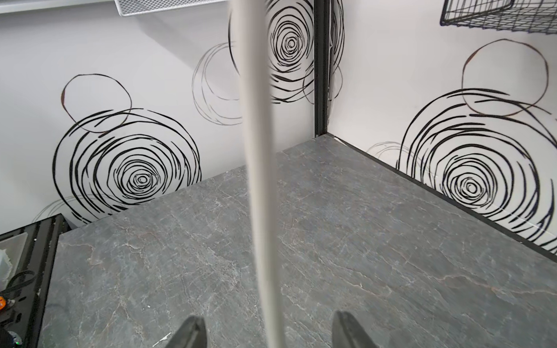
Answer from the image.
The spot at pixel (8, 50): less than 79 centimetres from camera?
(A) Yes
(B) No
(A)
Checking: how far is the spot at pixel (204, 130) from my camera right now?
(A) 125.7 centimetres
(B) 67.8 centimetres
(B)
Is the gap between the camera and the spot at pixel (316, 205) smaller than 30 centimetres?
(A) No
(B) Yes
(A)
Can you see whether the spot at pixel (253, 322) or the spot at pixel (201, 55) is farther from the camera?
(A) the spot at pixel (253, 322)
(B) the spot at pixel (201, 55)
(B)
Identify whichever of the spot at pixel (400, 82) and the spot at pixel (343, 25) lies farther from the camera.
(A) the spot at pixel (400, 82)
(B) the spot at pixel (343, 25)
(B)
